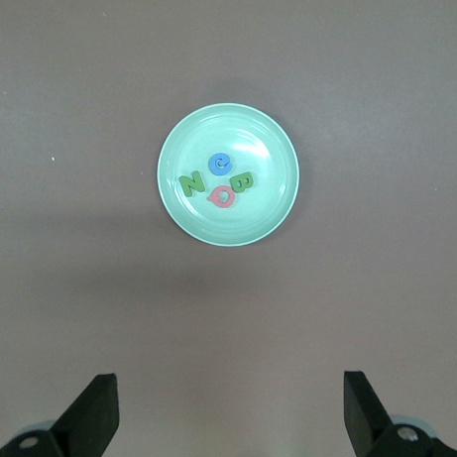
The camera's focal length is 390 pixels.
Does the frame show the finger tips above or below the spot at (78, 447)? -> above
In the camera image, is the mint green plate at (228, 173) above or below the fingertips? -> above
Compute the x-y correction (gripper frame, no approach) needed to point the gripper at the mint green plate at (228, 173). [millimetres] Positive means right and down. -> [-25, -108]
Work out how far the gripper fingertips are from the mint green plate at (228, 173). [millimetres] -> 421
